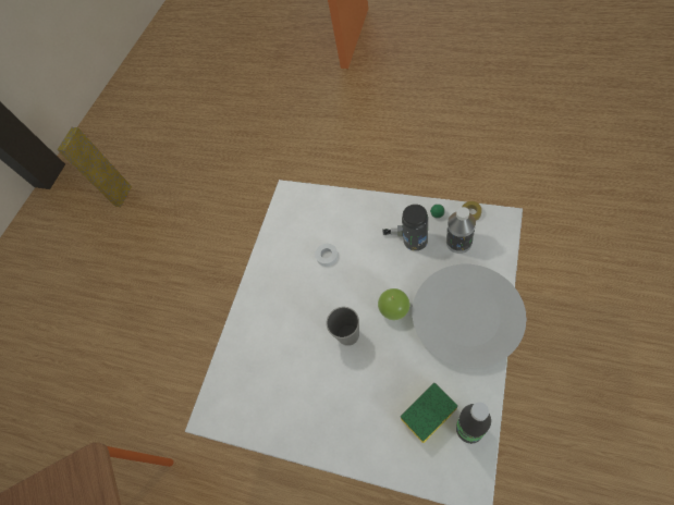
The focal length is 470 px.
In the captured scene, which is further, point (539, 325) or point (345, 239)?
point (539, 325)

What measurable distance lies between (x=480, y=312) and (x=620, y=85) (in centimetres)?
178.6

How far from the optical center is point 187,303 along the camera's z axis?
6.902 ft

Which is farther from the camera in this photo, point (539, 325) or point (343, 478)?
point (539, 325)

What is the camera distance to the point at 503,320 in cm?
114.6

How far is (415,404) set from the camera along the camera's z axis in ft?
3.46

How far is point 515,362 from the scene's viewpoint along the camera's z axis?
1.75 metres

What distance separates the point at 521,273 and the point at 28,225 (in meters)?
2.43

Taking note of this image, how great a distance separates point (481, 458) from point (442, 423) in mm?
105

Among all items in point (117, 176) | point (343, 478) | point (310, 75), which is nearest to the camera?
point (343, 478)

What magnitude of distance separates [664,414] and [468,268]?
1.00 metres

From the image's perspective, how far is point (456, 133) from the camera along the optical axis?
2.31 meters

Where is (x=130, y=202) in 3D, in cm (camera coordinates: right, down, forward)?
(-106.3, -25.4, 243.9)

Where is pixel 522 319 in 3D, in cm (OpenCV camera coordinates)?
(44.1, 16.0, 112.5)

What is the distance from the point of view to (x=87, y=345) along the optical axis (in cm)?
208.4

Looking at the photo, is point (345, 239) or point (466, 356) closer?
point (466, 356)

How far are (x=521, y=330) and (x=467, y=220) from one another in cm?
28.9

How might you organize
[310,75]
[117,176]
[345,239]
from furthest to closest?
1. [310,75]
2. [117,176]
3. [345,239]

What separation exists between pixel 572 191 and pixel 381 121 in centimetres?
96.4

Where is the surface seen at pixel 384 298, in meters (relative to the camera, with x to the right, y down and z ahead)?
(0.117, 0.113, 1.155)

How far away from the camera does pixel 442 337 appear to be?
115.0cm

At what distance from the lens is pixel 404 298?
115.3 cm

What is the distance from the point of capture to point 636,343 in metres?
1.72
